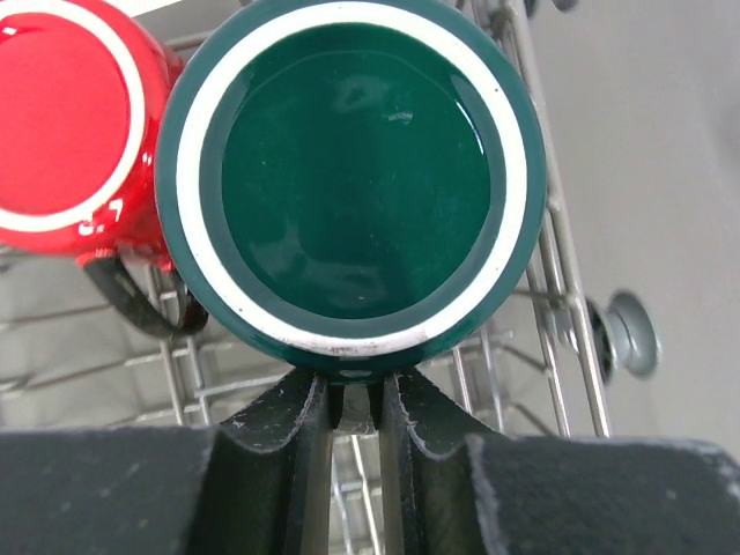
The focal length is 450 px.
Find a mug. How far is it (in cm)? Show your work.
Position in the image: (350, 150)
Edge pixels: (157, 191), (545, 191)
Span in pixels = 545 − 157 = 388 px
True span ≈ 8.7 cm
Distance from the camera = focal length × true span ÷ span in pixels = 450 × 8.7 ÷ 388 = 10.1 cm
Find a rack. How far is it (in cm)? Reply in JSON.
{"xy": [204, 382], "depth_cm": 22.9}
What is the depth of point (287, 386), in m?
0.10
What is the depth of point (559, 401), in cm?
16.7
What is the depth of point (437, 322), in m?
0.10
